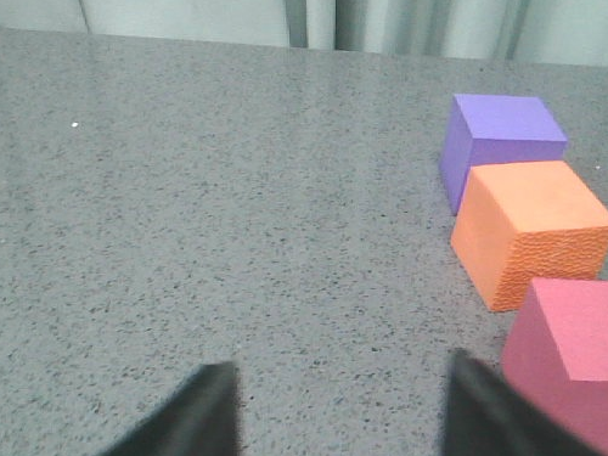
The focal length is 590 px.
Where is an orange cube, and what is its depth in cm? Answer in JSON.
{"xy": [529, 220], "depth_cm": 30.8}
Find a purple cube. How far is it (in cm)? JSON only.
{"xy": [491, 128], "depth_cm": 38.2}
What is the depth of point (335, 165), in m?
0.45
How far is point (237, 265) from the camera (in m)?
0.35
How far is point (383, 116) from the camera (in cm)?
50.9
